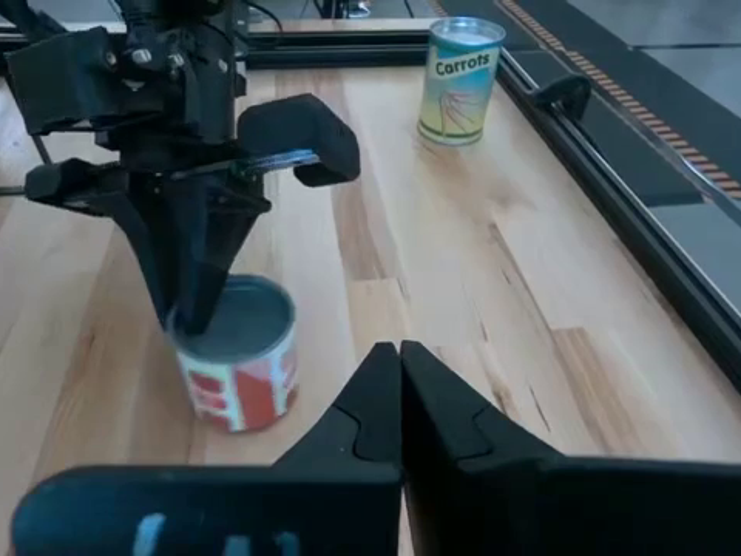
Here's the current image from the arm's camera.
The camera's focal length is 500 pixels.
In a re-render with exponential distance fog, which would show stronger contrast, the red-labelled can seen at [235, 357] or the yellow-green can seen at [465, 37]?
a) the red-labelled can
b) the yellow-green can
a
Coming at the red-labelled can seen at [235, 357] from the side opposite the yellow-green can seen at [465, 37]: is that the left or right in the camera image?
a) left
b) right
a
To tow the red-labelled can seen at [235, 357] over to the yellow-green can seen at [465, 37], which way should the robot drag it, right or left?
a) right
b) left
a
